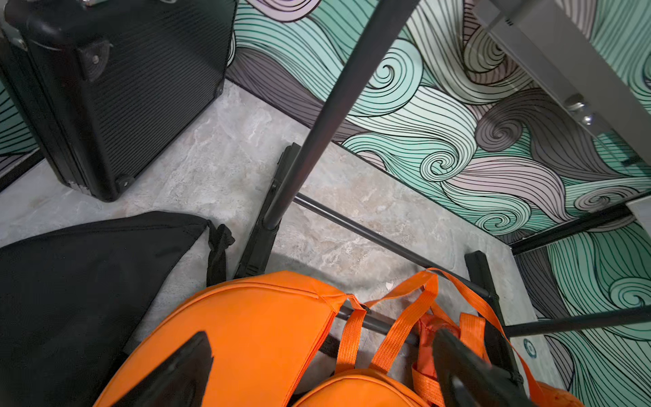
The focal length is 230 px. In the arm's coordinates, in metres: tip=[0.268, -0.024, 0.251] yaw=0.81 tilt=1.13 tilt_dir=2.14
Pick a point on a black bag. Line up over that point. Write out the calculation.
Black bag: pixel (71, 282)
Where the gripper would land: (238, 360)
Offset right in the picture ≈ -0.175 m
Offset up in the picture ≈ 0.064 m
Picture right, in the arm's axes = (cos(yaw), sin(yaw)) = (cos(0.81), sin(0.81)) = (0.689, 0.724)
Picture up, in the arm's axes = (-sin(yaw), cos(yaw)) = (-0.724, 0.689)
Move = offset right × picture right + offset up × picture up = -0.175 × (0.689, 0.724) + 0.064 × (-0.724, 0.689) = (-0.167, -0.083) m
Goal = tip + move = (0.268, -0.024) + (-0.167, -0.083) = (0.101, -0.107) m
Length of the move = √((-0.167)² + (-0.083)²) = 0.186 m
Already lined up (within 0.02 m)? 0.186 ≥ 0.02, so no
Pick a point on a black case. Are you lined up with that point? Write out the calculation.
Black case: pixel (123, 87)
Where the gripper would land: (238, 360)
Offset right in the picture ≈ -0.161 m
Offset up in the picture ≈ 0.197 m
Picture right, in the arm's axes = (cos(yaw), sin(yaw)) = (cos(0.81), sin(0.81)) = (0.689, 0.724)
Picture up, in the arm's axes = (-sin(yaw), cos(yaw)) = (-0.724, 0.689)
Move = offset right × picture right + offset up × picture up = -0.161 × (0.689, 0.724) + 0.197 × (-0.724, 0.689) = (-0.254, 0.019) m
Goal = tip + move = (0.268, -0.024) + (-0.254, 0.019) = (0.014, -0.005) m
Length of the move = √((-0.254)² + 0.019²) = 0.255 m
Lined up (within 0.02 m)? 0.255 ≥ 0.02, so no
